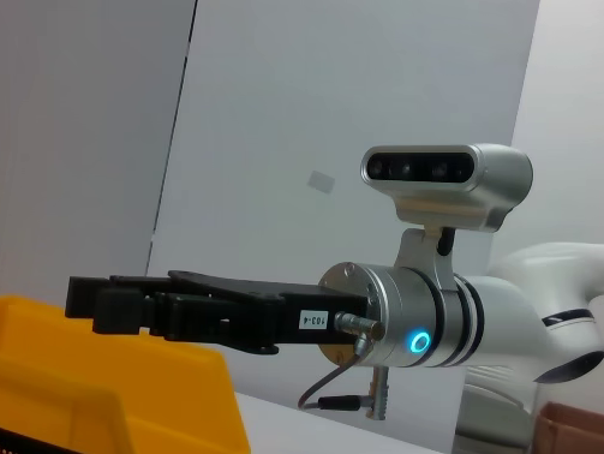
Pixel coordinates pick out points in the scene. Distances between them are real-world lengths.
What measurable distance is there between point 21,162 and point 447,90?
47.2cm

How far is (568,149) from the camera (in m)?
2.35

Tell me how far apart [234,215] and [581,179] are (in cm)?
172.5

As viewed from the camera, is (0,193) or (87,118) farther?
(87,118)

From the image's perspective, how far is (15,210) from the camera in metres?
0.64

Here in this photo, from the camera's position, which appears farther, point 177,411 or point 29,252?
point 29,252

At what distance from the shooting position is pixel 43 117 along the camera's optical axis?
0.65 m

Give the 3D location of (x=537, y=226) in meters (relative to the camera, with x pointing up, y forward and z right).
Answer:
(0.003, 2.453, 0.770)

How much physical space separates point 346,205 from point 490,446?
1818 mm

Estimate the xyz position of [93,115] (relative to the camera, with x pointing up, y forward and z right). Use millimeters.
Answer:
(112, 729, -210)

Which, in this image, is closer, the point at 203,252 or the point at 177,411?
the point at 177,411

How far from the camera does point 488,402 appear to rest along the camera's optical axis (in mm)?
2552

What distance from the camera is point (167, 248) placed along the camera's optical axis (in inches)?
35.86

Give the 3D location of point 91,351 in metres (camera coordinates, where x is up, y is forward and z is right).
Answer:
(-0.090, 0.529, -0.153)

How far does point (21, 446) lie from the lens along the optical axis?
12.85 inches

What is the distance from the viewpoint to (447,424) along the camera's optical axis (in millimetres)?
839

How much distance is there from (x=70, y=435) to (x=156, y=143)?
52.9 cm

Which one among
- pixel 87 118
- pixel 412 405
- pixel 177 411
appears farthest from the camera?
pixel 412 405

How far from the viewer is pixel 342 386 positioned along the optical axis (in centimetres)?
86.3

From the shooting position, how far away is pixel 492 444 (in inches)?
95.68

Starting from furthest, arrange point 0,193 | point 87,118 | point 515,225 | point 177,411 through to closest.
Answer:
point 515,225 > point 87,118 > point 0,193 > point 177,411

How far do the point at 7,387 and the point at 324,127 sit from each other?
1.792 ft

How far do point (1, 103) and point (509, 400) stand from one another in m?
2.28
